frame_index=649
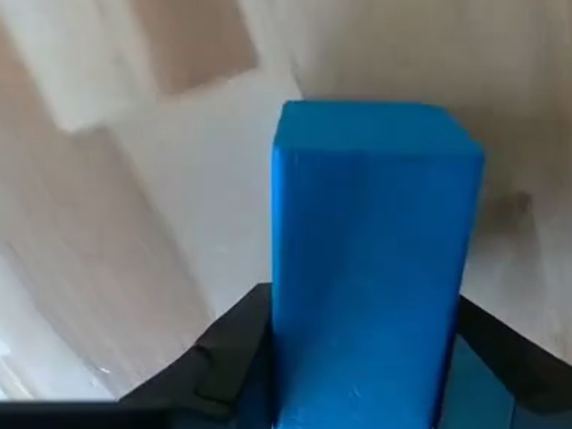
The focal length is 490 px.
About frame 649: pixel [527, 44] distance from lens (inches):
3.3
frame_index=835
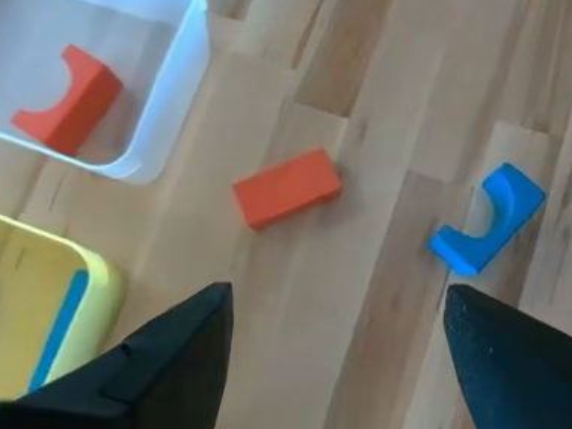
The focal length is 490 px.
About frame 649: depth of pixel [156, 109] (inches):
3.8
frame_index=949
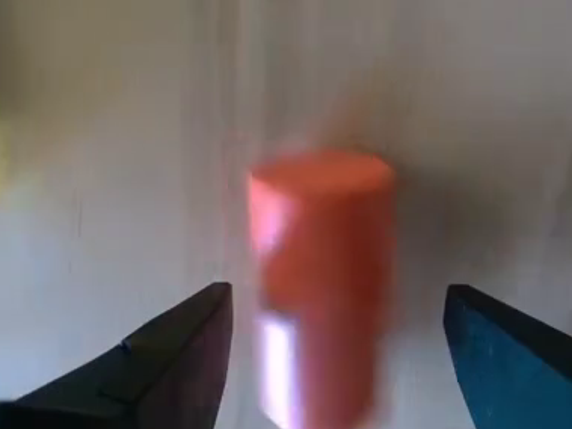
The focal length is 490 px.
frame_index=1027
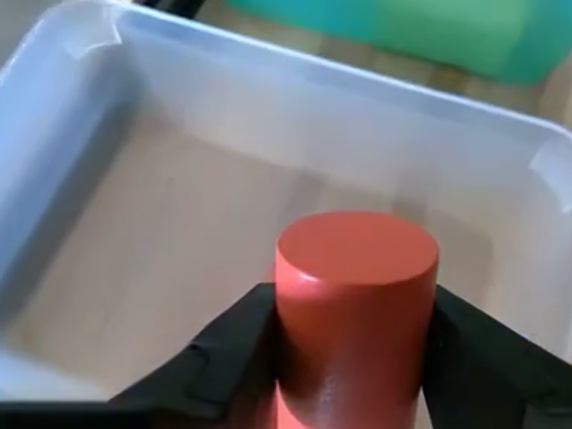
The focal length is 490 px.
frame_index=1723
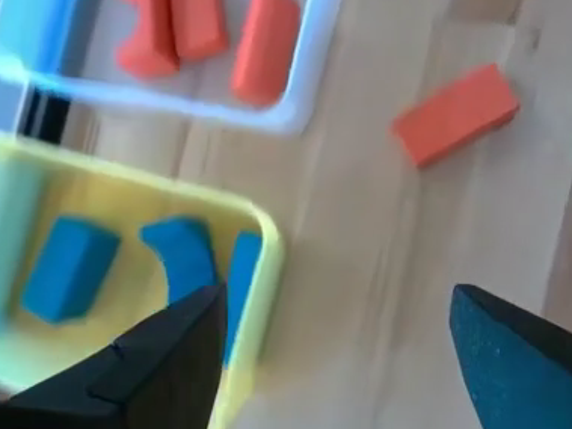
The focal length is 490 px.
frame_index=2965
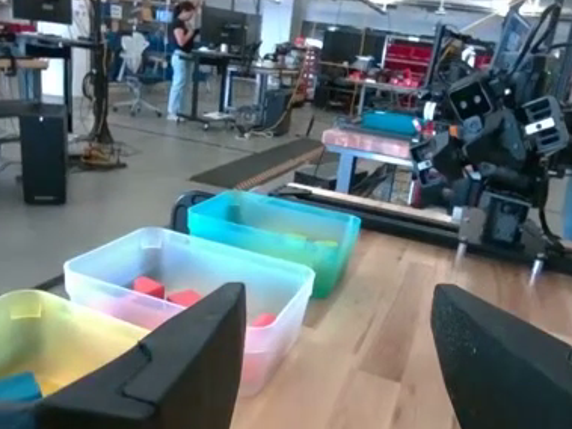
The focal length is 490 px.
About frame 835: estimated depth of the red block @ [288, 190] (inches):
11.5
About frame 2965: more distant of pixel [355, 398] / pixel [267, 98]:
pixel [267, 98]
